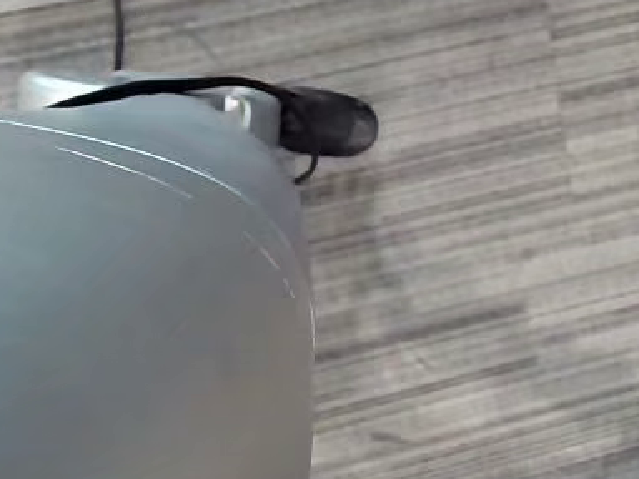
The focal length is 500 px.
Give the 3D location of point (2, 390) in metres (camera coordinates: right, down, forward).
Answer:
(-0.037, 0.018, 0.059)

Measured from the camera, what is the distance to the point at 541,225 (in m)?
0.633

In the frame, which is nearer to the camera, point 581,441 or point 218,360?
point 218,360

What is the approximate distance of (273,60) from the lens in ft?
1.876

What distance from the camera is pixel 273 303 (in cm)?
11.7

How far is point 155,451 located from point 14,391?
25mm

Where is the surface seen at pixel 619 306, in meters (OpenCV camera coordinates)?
(0.388, 0.086, 0.665)

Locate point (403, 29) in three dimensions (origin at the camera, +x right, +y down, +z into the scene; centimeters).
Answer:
(9.8, -24.7, 58.1)

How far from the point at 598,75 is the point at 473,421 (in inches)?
18.16

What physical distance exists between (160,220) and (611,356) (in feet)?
2.407

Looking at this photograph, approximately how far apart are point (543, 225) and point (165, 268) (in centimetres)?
62.3

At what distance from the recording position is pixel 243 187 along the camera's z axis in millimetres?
135

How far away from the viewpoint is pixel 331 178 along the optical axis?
1.955 ft

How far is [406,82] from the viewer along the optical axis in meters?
0.590

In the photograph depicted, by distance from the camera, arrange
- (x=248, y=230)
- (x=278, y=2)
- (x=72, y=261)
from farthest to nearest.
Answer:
(x=278, y=2) > (x=248, y=230) > (x=72, y=261)

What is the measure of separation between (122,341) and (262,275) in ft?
0.147

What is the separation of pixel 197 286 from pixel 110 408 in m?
0.028

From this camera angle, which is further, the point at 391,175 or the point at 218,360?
the point at 391,175

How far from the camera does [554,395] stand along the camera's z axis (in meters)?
0.686

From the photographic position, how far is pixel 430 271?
2.075 ft

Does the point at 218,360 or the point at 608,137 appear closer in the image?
the point at 218,360

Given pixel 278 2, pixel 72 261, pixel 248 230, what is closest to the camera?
pixel 72 261

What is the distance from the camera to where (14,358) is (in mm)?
62
